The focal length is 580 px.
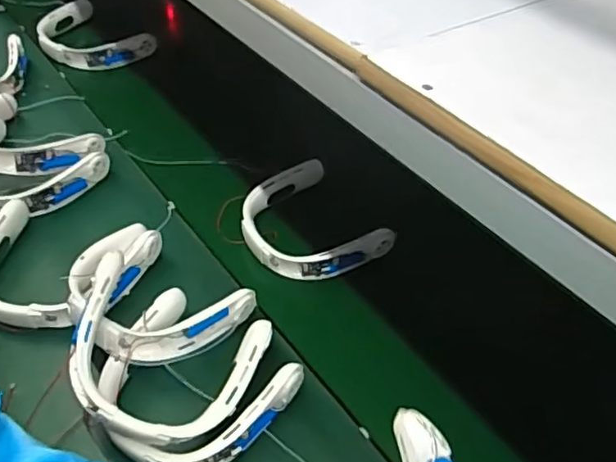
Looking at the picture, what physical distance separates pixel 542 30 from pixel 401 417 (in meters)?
0.345

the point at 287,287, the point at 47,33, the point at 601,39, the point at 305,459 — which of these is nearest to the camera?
the point at 601,39

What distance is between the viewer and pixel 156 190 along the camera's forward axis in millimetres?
1019

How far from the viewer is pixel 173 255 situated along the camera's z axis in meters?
0.892

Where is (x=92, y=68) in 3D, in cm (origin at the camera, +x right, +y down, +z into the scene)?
(-47.5, -35.7, 127.9)

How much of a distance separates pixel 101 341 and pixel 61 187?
1.128 feet

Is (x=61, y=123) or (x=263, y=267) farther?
(x=61, y=123)

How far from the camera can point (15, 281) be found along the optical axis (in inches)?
32.49

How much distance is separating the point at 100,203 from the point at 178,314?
323 mm

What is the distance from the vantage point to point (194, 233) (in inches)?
37.08

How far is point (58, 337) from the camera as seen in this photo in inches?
31.48

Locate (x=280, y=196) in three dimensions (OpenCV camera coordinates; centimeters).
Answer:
(-4.7, -5.9, 99.5)

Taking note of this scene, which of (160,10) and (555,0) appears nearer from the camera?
(555,0)

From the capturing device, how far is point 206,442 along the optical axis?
653 millimetres

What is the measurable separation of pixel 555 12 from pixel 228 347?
1.780 feet

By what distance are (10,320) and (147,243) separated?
20.7cm

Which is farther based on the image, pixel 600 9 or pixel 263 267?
pixel 263 267

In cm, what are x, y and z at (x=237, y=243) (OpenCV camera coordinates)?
(-11.5, 2.1, 94.2)

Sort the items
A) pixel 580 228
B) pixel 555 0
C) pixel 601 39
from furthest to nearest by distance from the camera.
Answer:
pixel 555 0 → pixel 601 39 → pixel 580 228

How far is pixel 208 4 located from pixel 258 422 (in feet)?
1.529

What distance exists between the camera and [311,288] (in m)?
0.887

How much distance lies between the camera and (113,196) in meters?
1.011

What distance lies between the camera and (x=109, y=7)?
2472 mm
